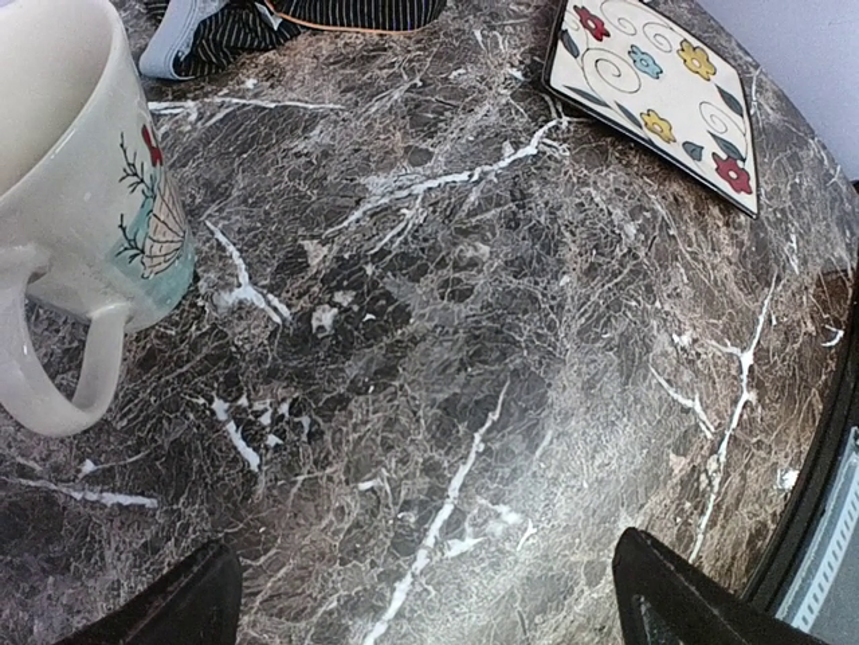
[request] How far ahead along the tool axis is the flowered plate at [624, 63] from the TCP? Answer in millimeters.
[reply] About 312 mm
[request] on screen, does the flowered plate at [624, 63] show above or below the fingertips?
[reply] Above
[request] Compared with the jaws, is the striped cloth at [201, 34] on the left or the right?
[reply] Left
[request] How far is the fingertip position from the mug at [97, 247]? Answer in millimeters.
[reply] About 130 mm
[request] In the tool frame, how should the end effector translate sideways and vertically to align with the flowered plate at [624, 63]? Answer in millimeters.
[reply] Right: 167 mm, up: 157 mm
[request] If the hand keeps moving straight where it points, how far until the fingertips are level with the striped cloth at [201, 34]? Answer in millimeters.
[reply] About 221 mm
